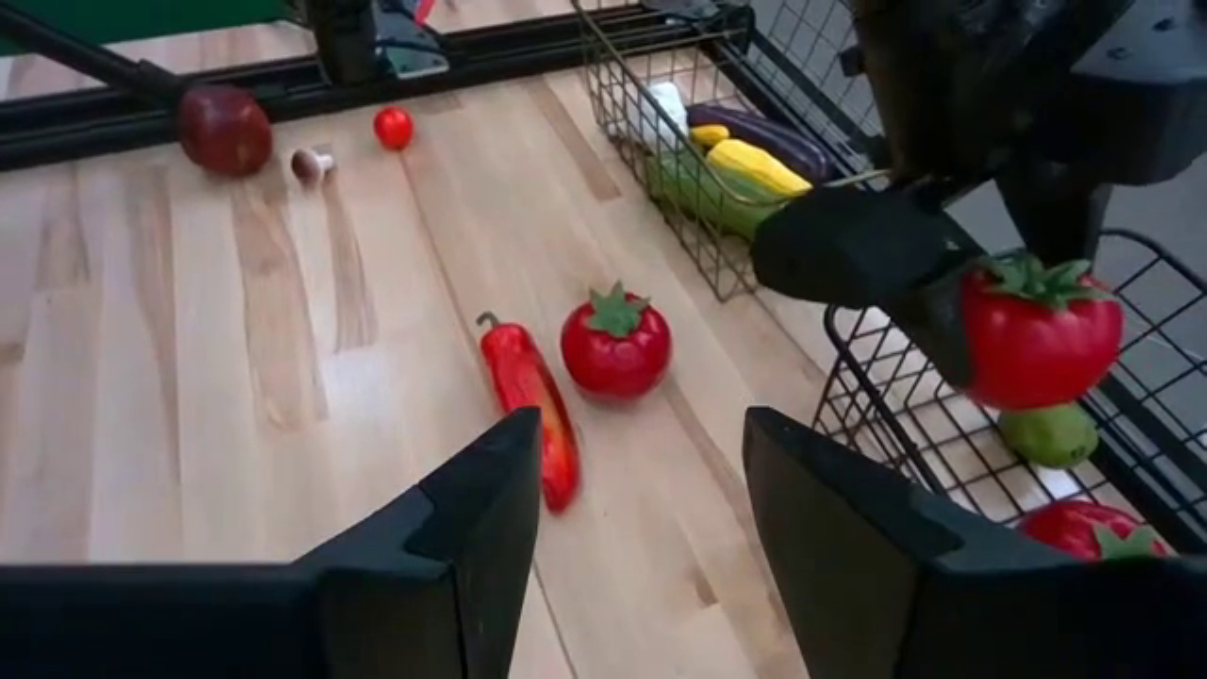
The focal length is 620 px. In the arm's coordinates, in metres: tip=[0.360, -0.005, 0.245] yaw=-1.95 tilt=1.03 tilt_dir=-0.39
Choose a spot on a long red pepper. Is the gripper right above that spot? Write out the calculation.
Long red pepper: pixel (525, 387)
Spot straight below the gripper: below the picture
Offset right in the picture ≈ -0.051 m
Offset up in the picture ≈ 0.151 m
Picture right, in the arm's axes = (cos(yaw), sin(yaw)) = (cos(-1.95), sin(-1.95)) = (-0.370, -0.929)
Picture up, in the arm's axes = (-sin(yaw), cos(yaw)) = (0.929, -0.370)
Move = offset right × picture right + offset up × picture up = -0.051 × (-0.370, -0.929) + 0.151 × (0.929, -0.370) = (0.159, -0.008) m
Target = tip + move = (0.360, -0.005) + (0.159, -0.008) = (0.519, -0.013) m
Length of the move = √(0.159² + (-0.008)²) = 0.159 m
Lined up (within 0.02 m)? 0.159 ≥ 0.02, so no
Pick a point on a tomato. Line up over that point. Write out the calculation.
Tomato: pixel (613, 331)
Spot straight below the gripper: below the picture
Offset right in the picture ≈ 0.001 m
Offset up in the picture ≈ 0.174 m
Picture right, in the arm's axes = (cos(yaw), sin(yaw)) = (cos(-1.95), sin(-1.95)) = (-0.370, -0.929)
Picture up, in the arm's axes = (-sin(yaw), cos(yaw)) = (0.929, -0.370)
Move = offset right × picture right + offset up × picture up = 0.001 × (-0.370, -0.929) + 0.174 × (0.929, -0.370) = (0.161, -0.065) m
Target = tip + move = (0.360, -0.005) + (0.161, -0.065) = (0.521, -0.070) m
Length of the move = √(0.161² + (-0.065)²) = 0.174 m
Lined up before moving (within 0.02 m)? 0.174 ≥ 0.02, so no
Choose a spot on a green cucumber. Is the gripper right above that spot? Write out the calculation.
Green cucumber: pixel (681, 182)
Spot straight below the gripper: below the picture
Offset right in the picture ≈ 0.057 m
Offset up in the picture ≈ 0.346 m
Picture right, in the arm's axes = (cos(yaw), sin(yaw)) = (cos(-1.95), sin(-1.95)) = (-0.370, -0.929)
Picture up, in the arm's axes = (-sin(yaw), cos(yaw)) = (0.929, -0.370)
Move = offset right × picture right + offset up × picture up = 0.057 × (-0.370, -0.929) + 0.346 × (0.929, -0.370) = (0.300, -0.181) m
Target = tip + move = (0.360, -0.005) + (0.300, -0.181) = (0.660, -0.186) m
Length of the move = √(0.300² + (-0.181)²) = 0.350 m
Lined up (within 0.02 m)? 0.350 ≥ 0.02, so no
